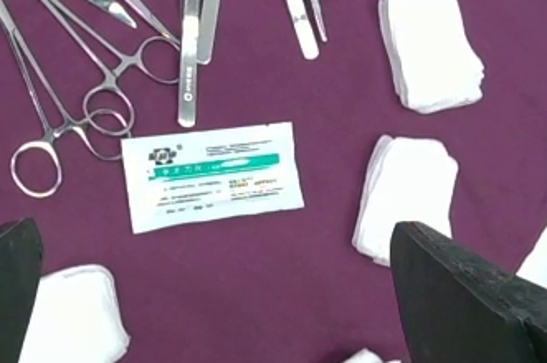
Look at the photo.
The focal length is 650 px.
How far does the small white packet located at 209,174 sit to either side of the jaws, in millimeters? Tell me briefly.
Should be 10 mm to the left.

From the fingertips, how far forward (along the gripper axis) is the small white packet located at 209,174, in millimeters? Tell me briefly.
130 mm from the fingertips.

